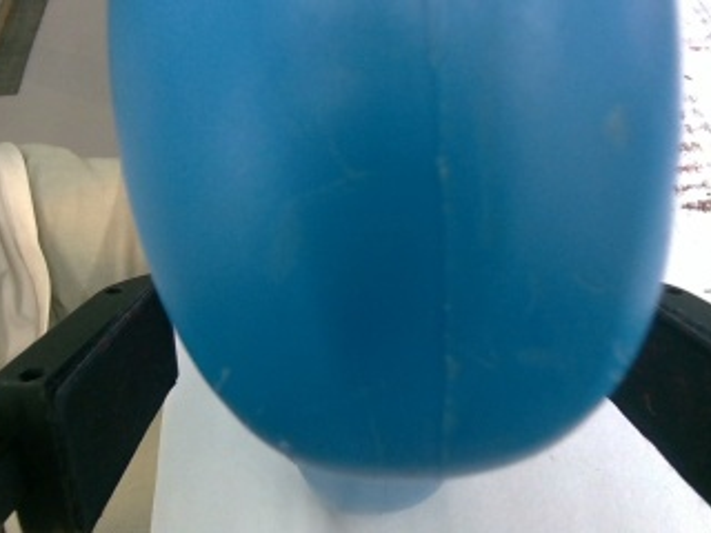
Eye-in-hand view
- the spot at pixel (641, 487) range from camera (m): 0.164
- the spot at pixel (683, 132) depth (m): 0.241
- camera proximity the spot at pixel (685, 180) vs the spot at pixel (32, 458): spot at pixel (32, 458)
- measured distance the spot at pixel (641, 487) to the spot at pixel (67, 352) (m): 0.179
